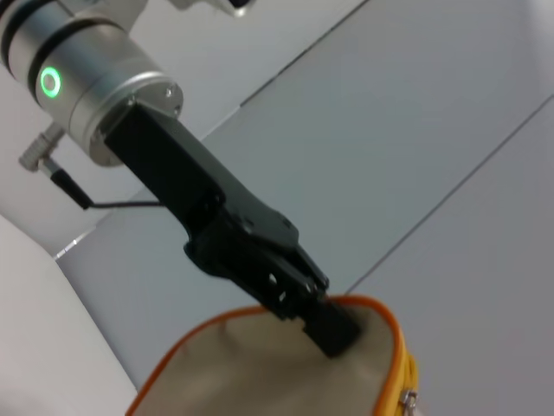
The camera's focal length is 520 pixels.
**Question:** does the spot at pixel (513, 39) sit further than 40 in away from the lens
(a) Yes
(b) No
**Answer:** b

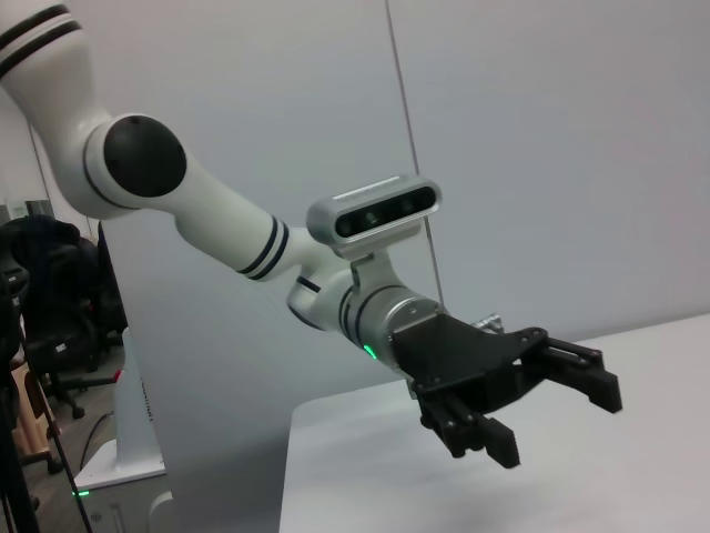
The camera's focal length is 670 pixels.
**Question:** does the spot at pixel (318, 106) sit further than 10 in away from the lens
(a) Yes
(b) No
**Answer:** a

